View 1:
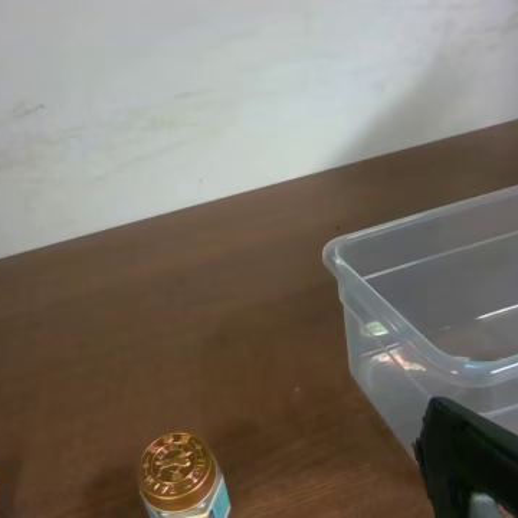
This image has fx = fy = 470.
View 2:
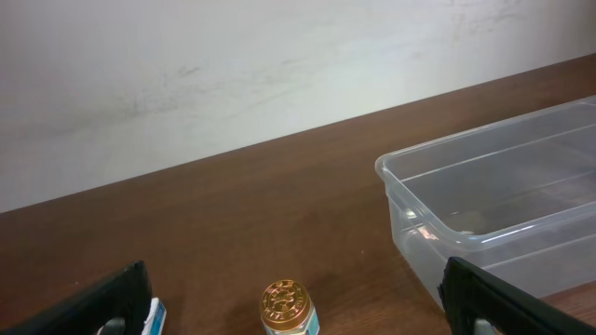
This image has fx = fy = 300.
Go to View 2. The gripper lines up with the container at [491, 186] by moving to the right.
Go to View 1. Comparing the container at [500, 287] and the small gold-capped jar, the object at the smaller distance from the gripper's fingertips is the small gold-capped jar.
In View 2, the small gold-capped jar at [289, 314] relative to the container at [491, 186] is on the left.
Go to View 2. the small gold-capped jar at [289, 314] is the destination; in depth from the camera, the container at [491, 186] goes closer
